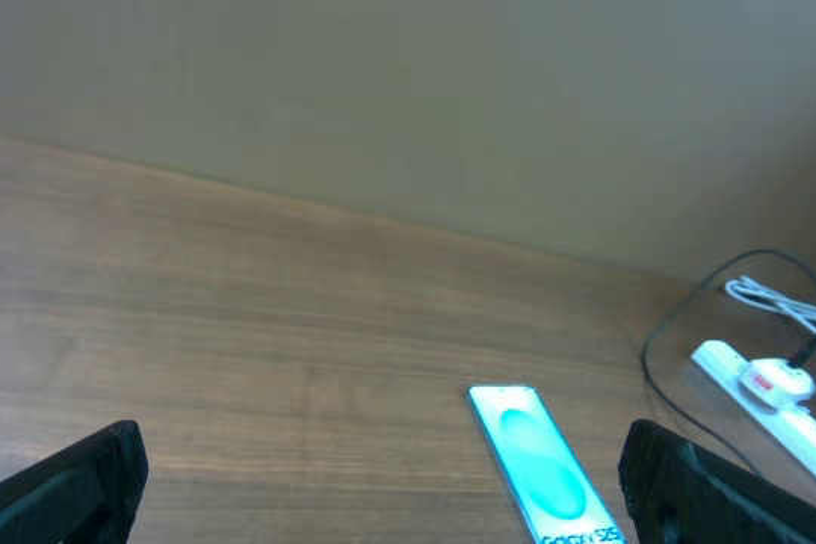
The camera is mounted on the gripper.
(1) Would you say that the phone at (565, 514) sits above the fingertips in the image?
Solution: no
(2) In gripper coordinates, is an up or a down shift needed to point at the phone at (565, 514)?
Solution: down
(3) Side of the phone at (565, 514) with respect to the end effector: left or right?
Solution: right
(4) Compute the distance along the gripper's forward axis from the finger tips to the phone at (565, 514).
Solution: 16.3 cm
